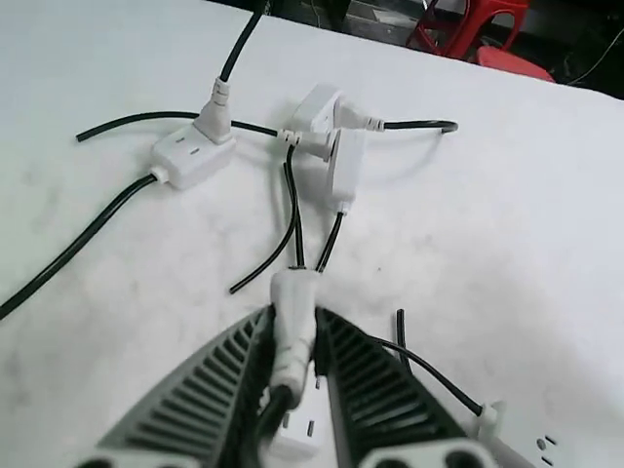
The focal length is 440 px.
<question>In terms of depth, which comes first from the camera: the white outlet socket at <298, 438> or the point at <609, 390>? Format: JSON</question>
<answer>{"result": "white outlet socket at <298, 438>"}</answer>
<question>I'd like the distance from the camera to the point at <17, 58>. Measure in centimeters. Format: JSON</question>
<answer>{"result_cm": 31.2}</answer>
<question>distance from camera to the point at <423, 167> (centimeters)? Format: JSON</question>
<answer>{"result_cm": 36.0}</answer>
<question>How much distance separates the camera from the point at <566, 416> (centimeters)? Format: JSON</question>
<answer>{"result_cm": 25.5}</answer>
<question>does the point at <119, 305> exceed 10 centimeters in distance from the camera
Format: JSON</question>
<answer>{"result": true}</answer>
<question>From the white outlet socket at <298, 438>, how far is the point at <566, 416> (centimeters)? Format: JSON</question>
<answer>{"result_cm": 16.0}</answer>
